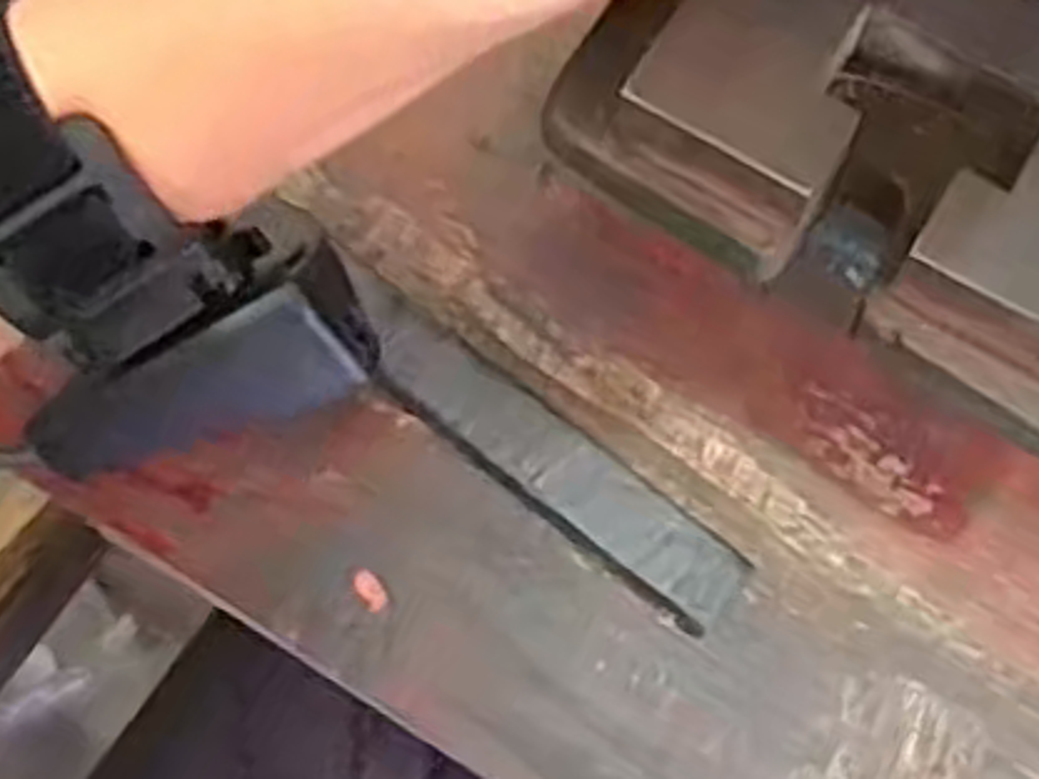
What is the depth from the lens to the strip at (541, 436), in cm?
33.2
